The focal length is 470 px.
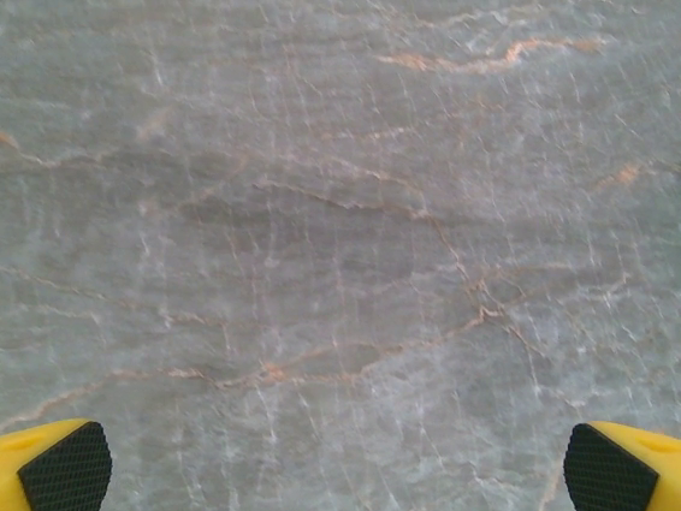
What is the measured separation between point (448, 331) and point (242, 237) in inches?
4.88

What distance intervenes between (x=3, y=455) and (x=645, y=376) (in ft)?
1.067

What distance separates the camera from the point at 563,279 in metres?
0.291

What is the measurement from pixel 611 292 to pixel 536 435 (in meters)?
0.105

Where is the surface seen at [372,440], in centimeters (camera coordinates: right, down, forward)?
(1.6, 9.5, 23.9)

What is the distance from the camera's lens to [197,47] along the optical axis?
271 mm

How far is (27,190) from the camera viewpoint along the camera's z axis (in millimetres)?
229

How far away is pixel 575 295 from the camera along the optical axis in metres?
0.291

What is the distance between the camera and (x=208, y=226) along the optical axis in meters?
0.246

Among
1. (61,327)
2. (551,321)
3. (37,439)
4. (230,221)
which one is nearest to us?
(37,439)

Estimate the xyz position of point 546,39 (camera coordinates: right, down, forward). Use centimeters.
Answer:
(14.6, -15.3, 33.9)

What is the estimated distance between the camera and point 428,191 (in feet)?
0.930

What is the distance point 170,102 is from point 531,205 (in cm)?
22.3

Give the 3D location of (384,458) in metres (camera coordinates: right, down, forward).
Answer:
(0.022, 0.103, 0.238)

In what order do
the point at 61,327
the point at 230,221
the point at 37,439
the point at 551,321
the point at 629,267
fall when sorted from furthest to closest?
the point at 629,267, the point at 551,321, the point at 230,221, the point at 61,327, the point at 37,439

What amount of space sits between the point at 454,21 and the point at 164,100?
0.198 meters

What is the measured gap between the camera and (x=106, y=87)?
25.2cm

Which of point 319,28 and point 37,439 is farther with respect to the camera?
point 319,28

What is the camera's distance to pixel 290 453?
8.96 inches

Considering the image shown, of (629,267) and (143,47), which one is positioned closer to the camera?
(143,47)

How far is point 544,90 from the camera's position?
32.6cm

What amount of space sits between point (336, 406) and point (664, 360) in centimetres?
21.2

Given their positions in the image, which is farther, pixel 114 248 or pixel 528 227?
pixel 528 227
